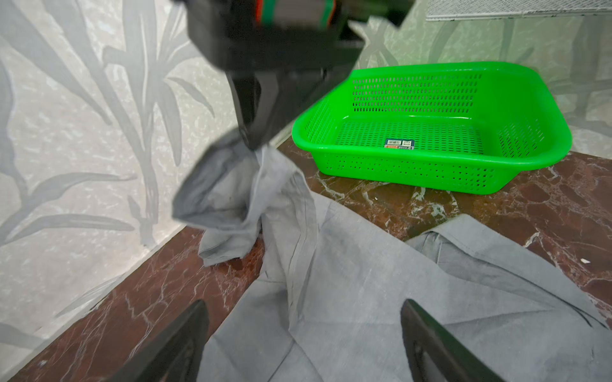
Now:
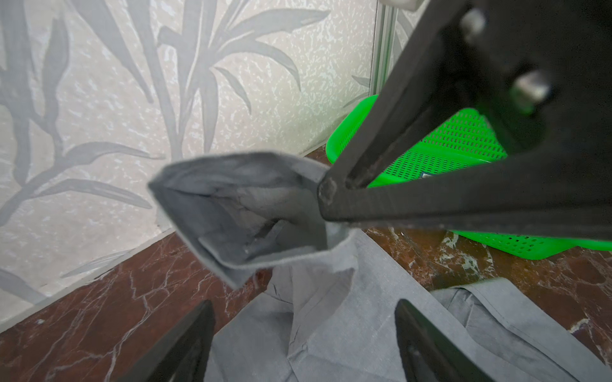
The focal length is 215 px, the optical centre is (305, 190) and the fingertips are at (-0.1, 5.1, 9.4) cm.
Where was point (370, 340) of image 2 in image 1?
[358, 295]
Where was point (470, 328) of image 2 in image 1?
[443, 264]
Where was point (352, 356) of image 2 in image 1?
[345, 312]
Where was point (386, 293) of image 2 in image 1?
[364, 250]
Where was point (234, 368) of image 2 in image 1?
[241, 352]
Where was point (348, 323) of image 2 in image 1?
[337, 285]
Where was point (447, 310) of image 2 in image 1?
[420, 253]
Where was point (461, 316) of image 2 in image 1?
[433, 255]
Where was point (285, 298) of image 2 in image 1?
[277, 279]
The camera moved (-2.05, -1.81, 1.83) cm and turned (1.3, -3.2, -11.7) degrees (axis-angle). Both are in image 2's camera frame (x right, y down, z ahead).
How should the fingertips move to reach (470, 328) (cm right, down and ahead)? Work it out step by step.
Same point in image 1: (443, 264)
Lens distortion: small
Corrected for the turn = (443, 264) rotated by (-1.3, 3.2, 11.7) degrees = (442, 301)
Disparity in x = 442 - 470 = -28 px
Pixels from centre = 442 - 305 = 137 px
Depth = (focal length * move right - pixels from centre * move ahead) / disparity = (215 * (-2.05) - 137 * 1.83) / (-28) = (-440.75 - 250.71) / (-28) = -691.46 / (-28) = 24.7 cm
Right of the camera ~ 19.1 cm
Down from the camera ~ 14.9 cm
From the fingertips = (right, down, depth) - fingertips = (19.1, 14.9, 24.7) - (-0.1, 5.1, 9.4) = (19.2, 9.8, 15.3) cm
Would the fingertips close on that exact spot? no
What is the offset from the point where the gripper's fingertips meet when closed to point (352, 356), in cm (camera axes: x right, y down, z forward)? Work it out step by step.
Same point in image 1: (345, 312)
Lens distortion: small, but non-square pixels can throw off triangulation
Estimated depth ~ 25.0 cm
Right of the camera ~ 5.6 cm
Down from the camera ~ 18.1 cm
From the fingertips = (right, down, depth) - fingertips = (5.6, 18.1, 25.0) - (-0.1, 5.1, 9.4) = (5.7, 13.0, 15.6) cm
Would the fingertips close on that exact spot? no
